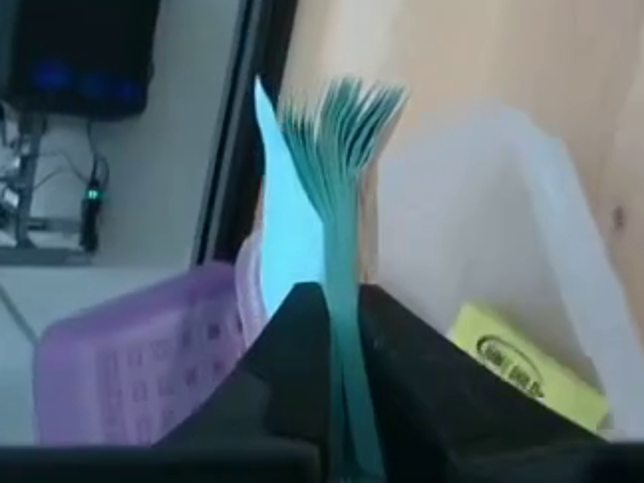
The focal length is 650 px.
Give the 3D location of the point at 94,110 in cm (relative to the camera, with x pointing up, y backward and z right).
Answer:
(44.8, -212.9, -77.8)

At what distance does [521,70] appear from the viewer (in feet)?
0.68

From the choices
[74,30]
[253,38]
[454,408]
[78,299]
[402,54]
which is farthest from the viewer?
[78,299]

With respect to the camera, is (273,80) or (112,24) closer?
(273,80)

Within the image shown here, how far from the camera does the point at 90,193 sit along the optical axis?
2.53 m

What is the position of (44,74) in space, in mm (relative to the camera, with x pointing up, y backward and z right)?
(543, -2010, -903)

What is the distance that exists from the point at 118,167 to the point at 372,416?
2.45 meters

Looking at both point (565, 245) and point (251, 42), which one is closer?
point (565, 245)

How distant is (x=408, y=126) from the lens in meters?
0.24

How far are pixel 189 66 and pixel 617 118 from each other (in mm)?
1990

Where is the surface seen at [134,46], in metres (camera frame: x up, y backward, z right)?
(0.672, -2.147, -0.649)

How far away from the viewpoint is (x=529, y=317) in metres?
0.20

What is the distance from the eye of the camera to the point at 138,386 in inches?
12.32

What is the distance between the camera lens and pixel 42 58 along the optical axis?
199.7cm

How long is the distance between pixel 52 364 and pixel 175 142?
72.23 inches

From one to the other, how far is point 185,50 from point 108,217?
746mm

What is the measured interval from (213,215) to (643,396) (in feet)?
0.64

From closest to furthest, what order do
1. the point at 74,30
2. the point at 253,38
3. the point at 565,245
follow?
1. the point at 565,245
2. the point at 253,38
3. the point at 74,30

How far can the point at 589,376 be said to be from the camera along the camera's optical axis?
0.18m

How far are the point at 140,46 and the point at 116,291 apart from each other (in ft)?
2.89

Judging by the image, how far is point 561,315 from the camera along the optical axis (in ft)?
0.63

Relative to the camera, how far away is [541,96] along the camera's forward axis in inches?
7.90

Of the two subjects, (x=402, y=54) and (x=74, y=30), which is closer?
(x=402, y=54)
